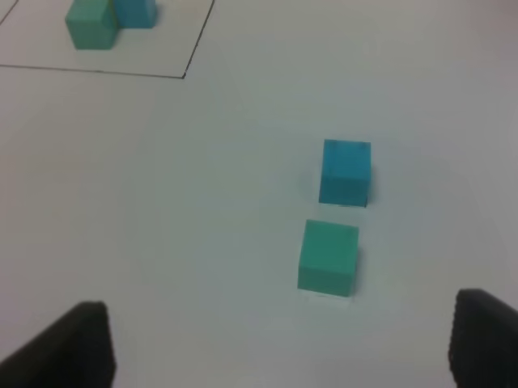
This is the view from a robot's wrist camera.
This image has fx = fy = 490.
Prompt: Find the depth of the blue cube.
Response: Approximately 40.4 centimeters.

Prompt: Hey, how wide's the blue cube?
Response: Approximately 4.0 centimeters.

